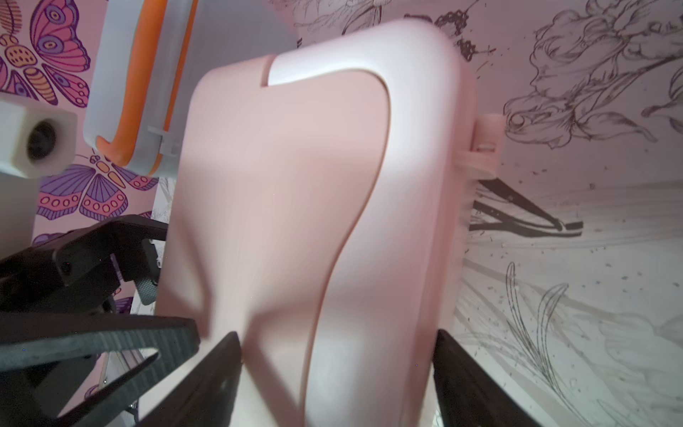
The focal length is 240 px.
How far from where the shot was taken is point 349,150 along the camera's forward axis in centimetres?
8.1

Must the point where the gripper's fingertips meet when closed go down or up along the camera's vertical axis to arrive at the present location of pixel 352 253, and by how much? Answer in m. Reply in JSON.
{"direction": "up", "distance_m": 0.037}

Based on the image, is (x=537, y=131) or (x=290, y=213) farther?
(x=537, y=131)

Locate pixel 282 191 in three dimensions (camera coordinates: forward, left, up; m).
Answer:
(0.094, 0.021, 0.007)

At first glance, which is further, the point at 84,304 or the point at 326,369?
the point at 84,304

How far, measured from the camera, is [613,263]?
151mm

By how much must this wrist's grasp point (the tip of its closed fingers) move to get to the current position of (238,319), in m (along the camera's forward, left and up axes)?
(0.005, 0.041, 0.008)

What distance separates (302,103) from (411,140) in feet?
0.152

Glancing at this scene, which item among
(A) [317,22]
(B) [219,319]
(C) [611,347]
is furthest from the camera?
(A) [317,22]

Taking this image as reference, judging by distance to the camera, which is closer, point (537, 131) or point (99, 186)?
point (537, 131)

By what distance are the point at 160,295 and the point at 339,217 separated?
120 millimetres

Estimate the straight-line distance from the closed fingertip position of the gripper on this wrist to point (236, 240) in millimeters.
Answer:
59

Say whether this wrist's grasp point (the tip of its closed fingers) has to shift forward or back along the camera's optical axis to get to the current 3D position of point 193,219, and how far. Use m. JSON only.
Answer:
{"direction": "forward", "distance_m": 0.028}

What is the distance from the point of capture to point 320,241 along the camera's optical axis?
0.084 meters

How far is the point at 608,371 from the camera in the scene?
14.8cm

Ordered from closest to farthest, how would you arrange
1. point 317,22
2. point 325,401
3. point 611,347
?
point 325,401, point 611,347, point 317,22

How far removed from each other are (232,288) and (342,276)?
0.055 metres

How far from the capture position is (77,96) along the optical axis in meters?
0.446

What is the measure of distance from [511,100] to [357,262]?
196mm

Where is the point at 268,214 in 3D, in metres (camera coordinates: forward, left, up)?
(0.096, 0.026, -0.002)

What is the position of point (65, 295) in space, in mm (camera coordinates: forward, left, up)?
(139, 156, -47)

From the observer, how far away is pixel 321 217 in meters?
0.084

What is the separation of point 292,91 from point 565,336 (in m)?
0.219

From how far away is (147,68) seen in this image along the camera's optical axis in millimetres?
201

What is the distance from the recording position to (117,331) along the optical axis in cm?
9.1

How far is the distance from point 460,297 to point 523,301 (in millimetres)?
40

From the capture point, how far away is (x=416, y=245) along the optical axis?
2.67 inches
